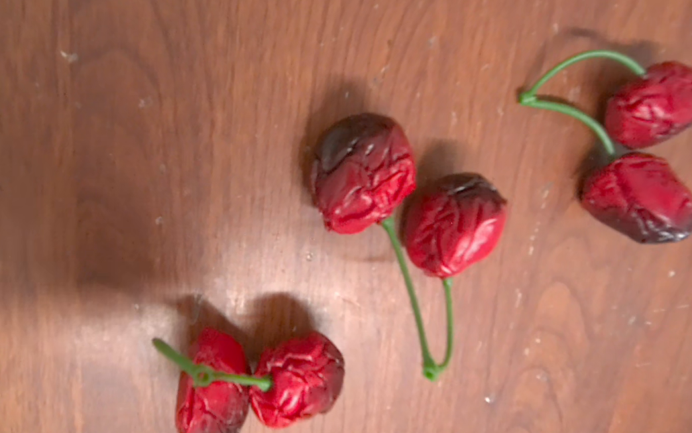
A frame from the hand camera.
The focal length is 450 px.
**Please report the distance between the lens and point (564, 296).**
19.9 cm

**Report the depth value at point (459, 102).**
15.6 cm

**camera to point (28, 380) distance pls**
12.1 cm

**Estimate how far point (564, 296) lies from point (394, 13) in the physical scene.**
12.9 cm

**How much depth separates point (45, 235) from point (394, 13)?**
2.6 cm

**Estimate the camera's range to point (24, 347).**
11.8 cm

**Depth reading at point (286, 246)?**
14.4 cm

